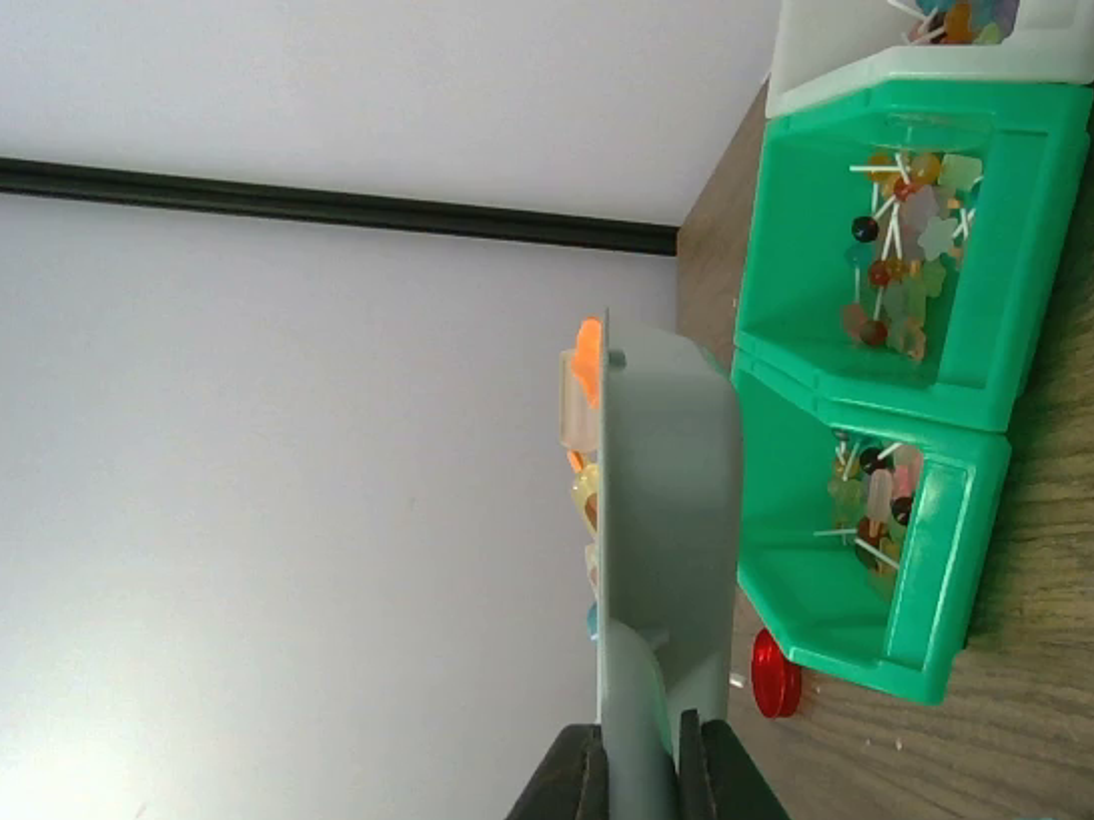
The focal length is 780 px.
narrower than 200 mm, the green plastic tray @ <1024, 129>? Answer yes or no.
Yes.
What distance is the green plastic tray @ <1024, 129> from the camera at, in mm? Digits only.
267
